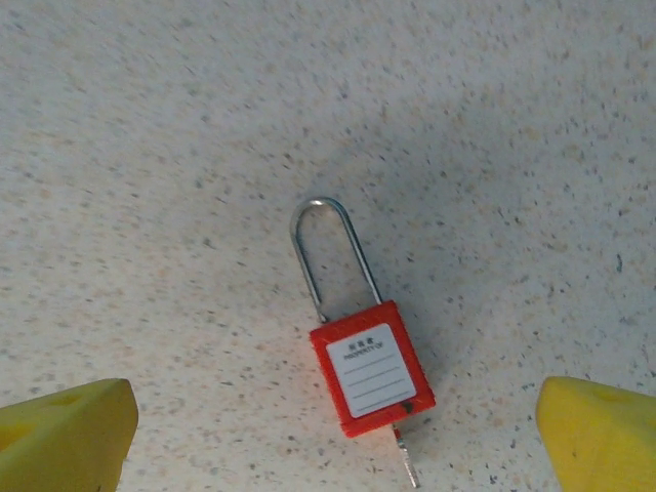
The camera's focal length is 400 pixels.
**Are my jaws positioned on the left of the key at (406, 463)?**
yes

**To place the key at (406, 463) at the red padlock at (369, 374), would a person move it down or up in the picture?**
up

**Is the claw currently positioned left of the red padlock at (369, 374)?**
yes

